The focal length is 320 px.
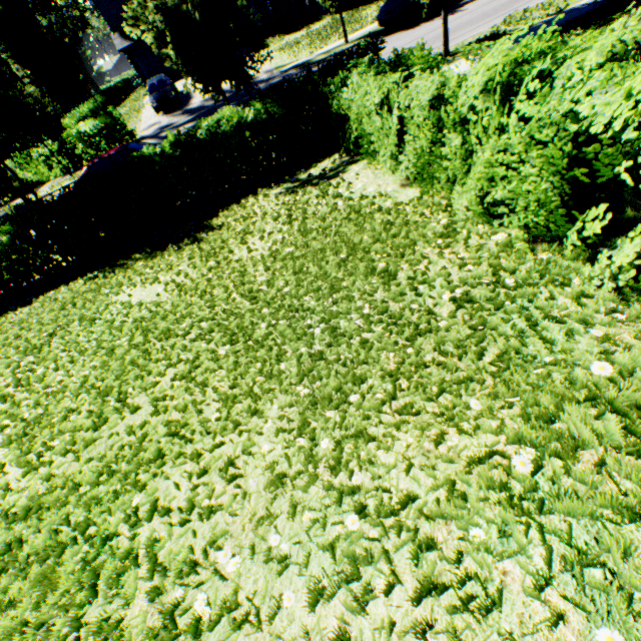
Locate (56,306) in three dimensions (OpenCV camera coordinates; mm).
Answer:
(-5909, -303, 7176)

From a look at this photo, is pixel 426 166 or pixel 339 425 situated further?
pixel 426 166

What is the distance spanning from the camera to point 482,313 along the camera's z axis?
277 cm

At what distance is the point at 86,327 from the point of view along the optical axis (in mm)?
5570

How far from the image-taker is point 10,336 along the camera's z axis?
267 inches

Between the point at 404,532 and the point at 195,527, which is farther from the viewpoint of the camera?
the point at 195,527

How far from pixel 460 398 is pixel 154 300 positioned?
199 inches

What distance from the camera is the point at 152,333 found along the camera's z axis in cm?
466

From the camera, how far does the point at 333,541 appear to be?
1.79 meters

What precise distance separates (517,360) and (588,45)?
3074 millimetres

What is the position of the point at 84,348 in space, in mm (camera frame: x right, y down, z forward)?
(-3648, 426, 4957)

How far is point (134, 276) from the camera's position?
6.70 metres

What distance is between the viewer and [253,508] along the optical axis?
7.07 feet

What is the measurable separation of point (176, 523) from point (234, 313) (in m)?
2.49

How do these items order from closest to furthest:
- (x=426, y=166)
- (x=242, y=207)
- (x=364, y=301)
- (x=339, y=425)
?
(x=339, y=425)
(x=364, y=301)
(x=426, y=166)
(x=242, y=207)

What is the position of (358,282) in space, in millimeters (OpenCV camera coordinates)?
(448, -448, 3824)

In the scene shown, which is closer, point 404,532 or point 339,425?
point 404,532

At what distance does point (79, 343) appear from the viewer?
5312 millimetres

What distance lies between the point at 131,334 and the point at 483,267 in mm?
4790

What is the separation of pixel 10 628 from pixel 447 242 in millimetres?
4665

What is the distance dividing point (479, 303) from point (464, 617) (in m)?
2.14

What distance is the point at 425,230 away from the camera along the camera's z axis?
4.06 m

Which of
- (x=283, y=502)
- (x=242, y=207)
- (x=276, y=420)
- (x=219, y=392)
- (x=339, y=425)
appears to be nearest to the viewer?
(x=283, y=502)
